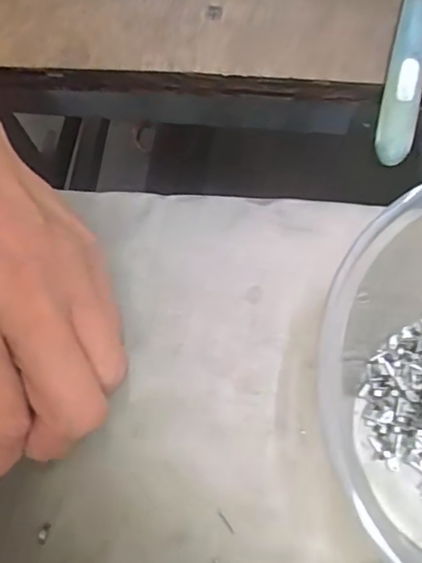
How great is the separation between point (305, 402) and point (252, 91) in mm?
136

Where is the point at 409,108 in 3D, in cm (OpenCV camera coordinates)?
(7.6, -6.7, 23.2)

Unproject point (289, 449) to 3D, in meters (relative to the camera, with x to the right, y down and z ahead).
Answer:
(0.029, 0.063, 0.223)

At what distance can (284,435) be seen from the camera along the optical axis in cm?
22.5

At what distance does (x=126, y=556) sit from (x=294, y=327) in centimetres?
10.5

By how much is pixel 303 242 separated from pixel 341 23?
0.319 feet

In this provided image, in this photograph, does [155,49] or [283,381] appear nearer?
[283,381]

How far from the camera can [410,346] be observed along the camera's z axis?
0.789ft

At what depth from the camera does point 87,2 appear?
27.4cm

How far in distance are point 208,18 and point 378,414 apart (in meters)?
0.185

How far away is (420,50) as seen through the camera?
0.245 metres

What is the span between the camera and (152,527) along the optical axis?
21.0cm

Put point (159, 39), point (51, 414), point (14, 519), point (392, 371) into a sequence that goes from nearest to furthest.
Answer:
point (51, 414) → point (14, 519) → point (392, 371) → point (159, 39)

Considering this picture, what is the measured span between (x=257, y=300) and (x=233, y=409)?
0.046m

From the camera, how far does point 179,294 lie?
9.59 inches

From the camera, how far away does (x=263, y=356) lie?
23.5 centimetres

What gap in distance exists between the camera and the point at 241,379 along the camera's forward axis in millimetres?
230

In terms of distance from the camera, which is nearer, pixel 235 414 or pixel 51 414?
pixel 51 414

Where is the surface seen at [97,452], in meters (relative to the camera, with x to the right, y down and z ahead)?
(-0.042, 0.064, 0.220)

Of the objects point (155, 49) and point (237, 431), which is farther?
point (155, 49)

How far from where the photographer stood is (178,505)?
21.3 centimetres

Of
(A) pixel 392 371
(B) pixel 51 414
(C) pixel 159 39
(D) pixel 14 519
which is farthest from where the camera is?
(C) pixel 159 39

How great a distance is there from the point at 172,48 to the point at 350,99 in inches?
3.18
